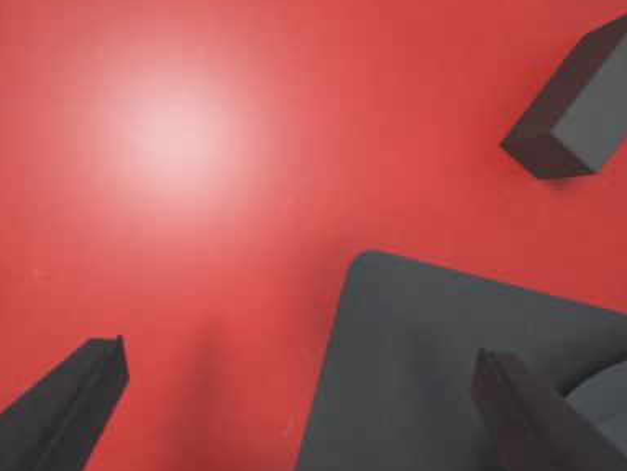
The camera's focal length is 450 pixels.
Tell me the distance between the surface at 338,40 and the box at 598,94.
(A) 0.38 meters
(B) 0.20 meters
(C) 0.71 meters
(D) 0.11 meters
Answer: D
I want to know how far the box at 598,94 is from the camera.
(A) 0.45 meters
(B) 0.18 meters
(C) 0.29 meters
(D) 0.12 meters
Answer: B
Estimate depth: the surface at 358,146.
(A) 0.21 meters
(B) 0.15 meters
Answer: A
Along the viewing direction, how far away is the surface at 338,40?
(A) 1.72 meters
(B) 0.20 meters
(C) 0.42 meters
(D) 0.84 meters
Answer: B
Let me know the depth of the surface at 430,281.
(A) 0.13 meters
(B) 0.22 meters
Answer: B
